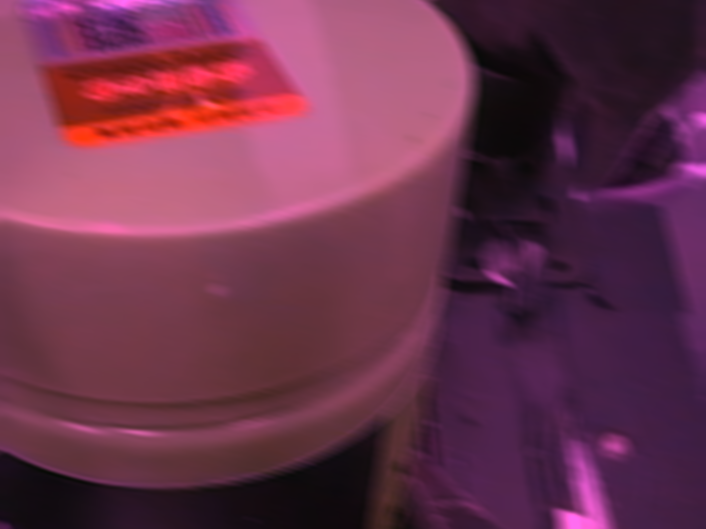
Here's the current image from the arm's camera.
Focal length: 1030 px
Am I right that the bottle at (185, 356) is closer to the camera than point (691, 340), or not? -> yep
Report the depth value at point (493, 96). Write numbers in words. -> forty-nine centimetres
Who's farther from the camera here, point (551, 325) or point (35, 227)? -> point (551, 325)
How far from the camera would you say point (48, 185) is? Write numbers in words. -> seven centimetres
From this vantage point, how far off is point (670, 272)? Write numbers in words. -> fifty-one centimetres
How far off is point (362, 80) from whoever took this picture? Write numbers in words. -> eight centimetres
